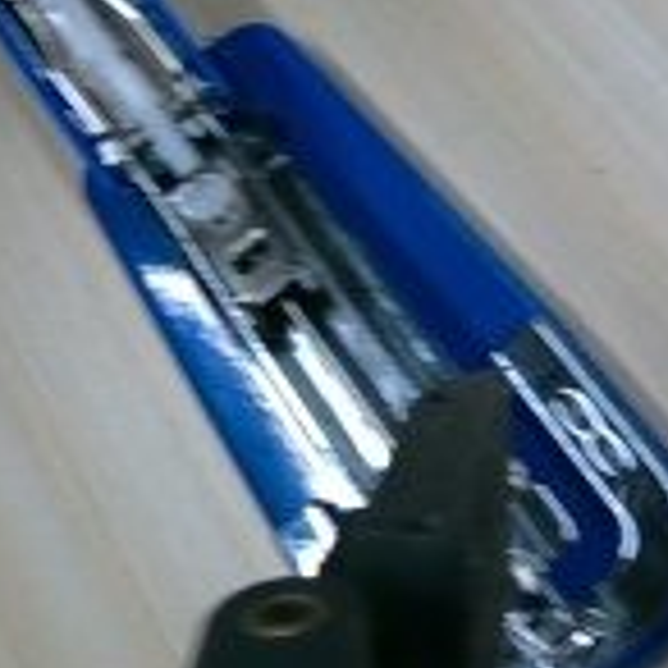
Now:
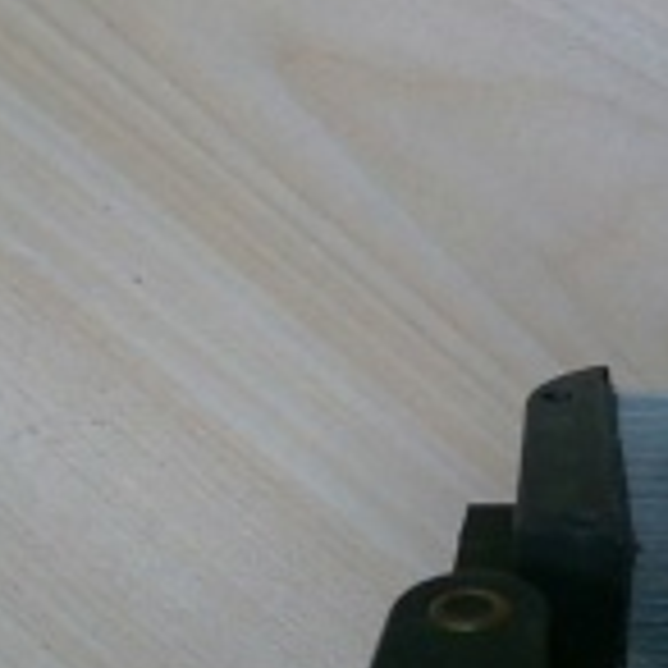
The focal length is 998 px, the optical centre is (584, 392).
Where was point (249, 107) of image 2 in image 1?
out of view
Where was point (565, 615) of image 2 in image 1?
on the gripper
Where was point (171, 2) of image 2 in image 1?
out of view
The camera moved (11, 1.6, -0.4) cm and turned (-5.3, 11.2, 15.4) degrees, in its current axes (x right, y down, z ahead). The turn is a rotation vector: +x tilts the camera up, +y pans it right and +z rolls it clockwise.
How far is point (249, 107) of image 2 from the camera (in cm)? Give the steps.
In image 1: out of view, so can't triangulate
Depth by eye: about 16.1 cm
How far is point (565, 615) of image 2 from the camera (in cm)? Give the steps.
In image 1: it moves with the camera, so can't triangulate
Depth by eye: about 7.5 cm
